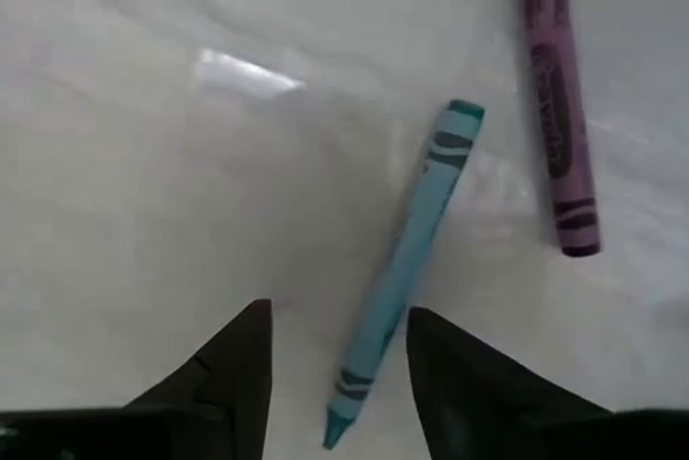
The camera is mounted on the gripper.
### Quick one: tapping the teal crayon @ (x=405, y=289) to move it nearer the purple crayon @ (x=561, y=131). left or right side, as seen in the image?
Left

### To approach the purple crayon @ (x=561, y=131) from the side away from the teal crayon @ (x=405, y=289), do I come in from the right or left, in the camera view?
Right

### If rows were numbered upward starting from the bottom edge, which of the teal crayon @ (x=405, y=289) or the purple crayon @ (x=561, y=131) would be in a lower-numbered row?
The teal crayon

